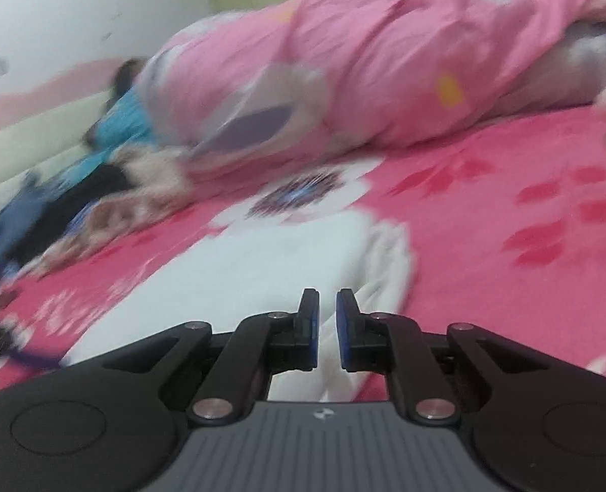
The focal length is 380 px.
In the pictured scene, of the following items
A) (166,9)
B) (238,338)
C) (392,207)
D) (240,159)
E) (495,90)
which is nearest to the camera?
(238,338)

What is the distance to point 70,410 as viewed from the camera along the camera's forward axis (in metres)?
0.05

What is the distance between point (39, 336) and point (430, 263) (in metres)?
0.47

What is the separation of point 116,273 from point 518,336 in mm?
507

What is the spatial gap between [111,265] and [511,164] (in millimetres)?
585

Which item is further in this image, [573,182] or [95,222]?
[95,222]

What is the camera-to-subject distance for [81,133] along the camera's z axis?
1388 millimetres

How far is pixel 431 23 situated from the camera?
0.47 meters

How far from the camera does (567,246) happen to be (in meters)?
0.24

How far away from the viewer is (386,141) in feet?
1.82

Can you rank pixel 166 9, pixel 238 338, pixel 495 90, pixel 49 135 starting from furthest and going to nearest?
pixel 166 9 > pixel 49 135 > pixel 495 90 > pixel 238 338

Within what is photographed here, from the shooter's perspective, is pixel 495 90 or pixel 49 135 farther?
pixel 49 135

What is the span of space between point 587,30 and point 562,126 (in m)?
0.22

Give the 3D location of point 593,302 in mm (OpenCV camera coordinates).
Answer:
(183, 41, 186)

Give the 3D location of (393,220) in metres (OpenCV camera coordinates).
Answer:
(0.093, -0.026, 0.381)

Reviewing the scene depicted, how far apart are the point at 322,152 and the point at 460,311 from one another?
44.0 centimetres

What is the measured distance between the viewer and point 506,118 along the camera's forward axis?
1.737 ft

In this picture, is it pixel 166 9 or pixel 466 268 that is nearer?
pixel 466 268

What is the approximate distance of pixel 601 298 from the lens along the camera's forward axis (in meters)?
0.19

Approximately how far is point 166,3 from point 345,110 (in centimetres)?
206.5

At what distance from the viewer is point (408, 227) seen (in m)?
0.36

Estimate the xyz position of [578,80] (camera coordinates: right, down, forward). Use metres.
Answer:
(0.451, -0.264, 0.452)

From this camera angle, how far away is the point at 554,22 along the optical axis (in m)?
0.42
